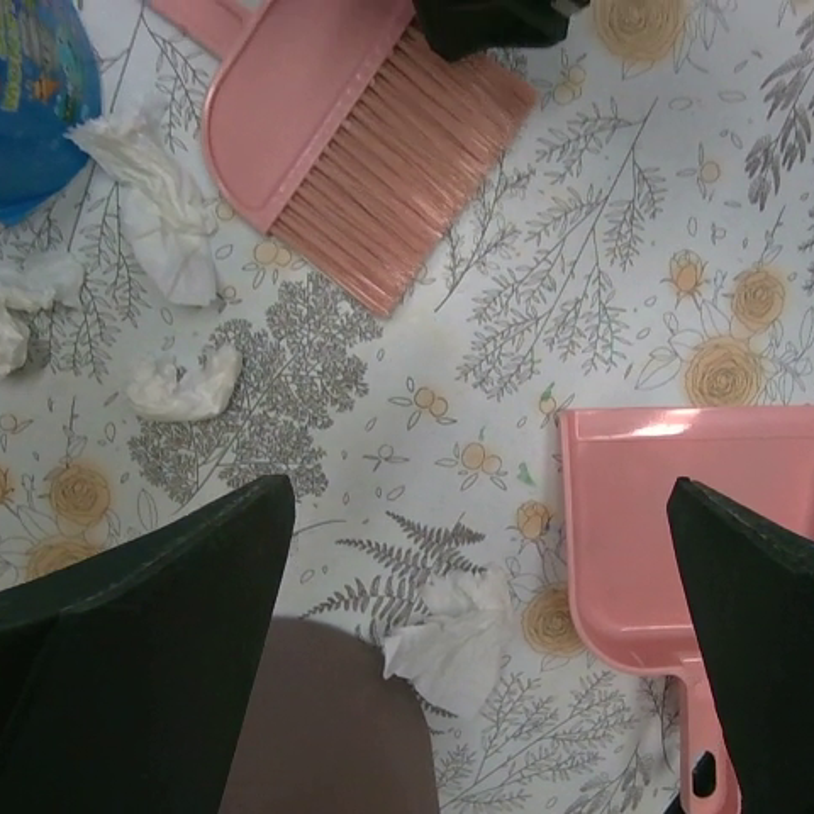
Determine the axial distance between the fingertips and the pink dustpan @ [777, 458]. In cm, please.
12
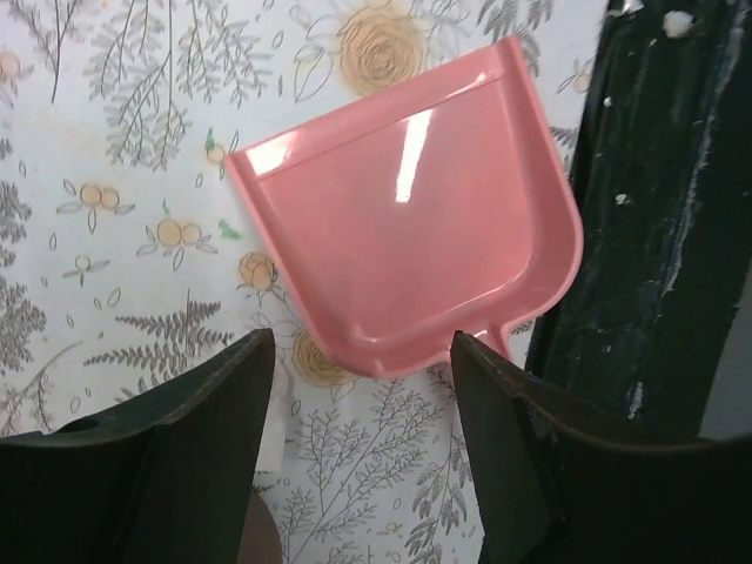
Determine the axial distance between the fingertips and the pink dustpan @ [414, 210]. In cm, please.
10
